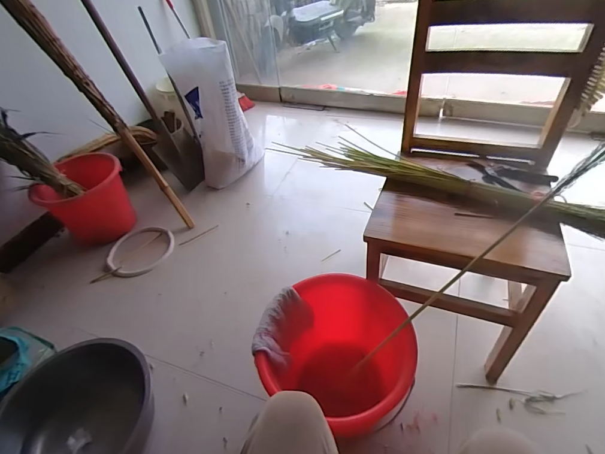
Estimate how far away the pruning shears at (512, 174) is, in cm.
81.2
